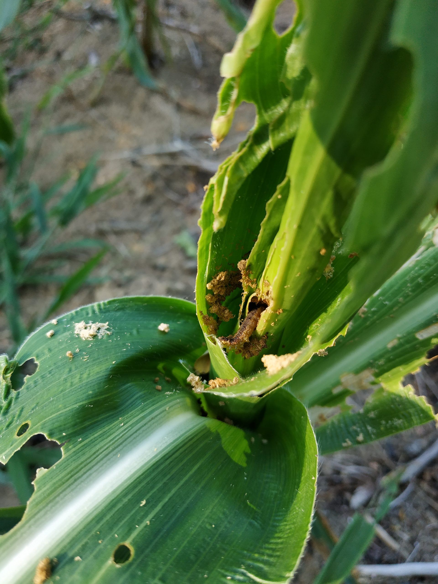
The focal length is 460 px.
Q: Which is at a greater distance from the camera, the brown striped caterpillar or the grass blade @ (74, 282)? Answer in a sentence.
A: The grass blade is more distant.
